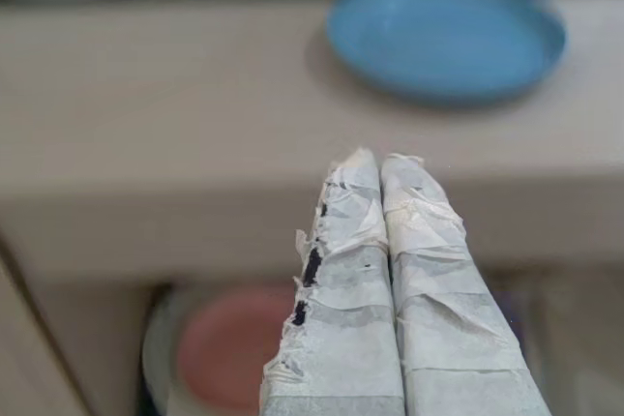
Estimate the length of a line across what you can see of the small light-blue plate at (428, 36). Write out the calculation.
Physical span ≈ 19.2 cm
Opposite edges: (328, 25), (563, 52)
Apparent span = √((563 - 328)² + (52 - 25)²) = 237 px
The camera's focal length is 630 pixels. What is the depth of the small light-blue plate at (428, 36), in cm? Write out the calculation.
Distance = focal length · physical span / apparent span = 630 · 19.2 / 237 = 51.0 cm
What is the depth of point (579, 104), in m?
0.468
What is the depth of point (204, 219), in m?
0.432
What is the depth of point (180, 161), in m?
0.427
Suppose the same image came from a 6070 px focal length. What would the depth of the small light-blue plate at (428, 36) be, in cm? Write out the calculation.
Distance = focal length · physical span / apparent span = 6070 · 19.2 / 237 = 491.7 cm
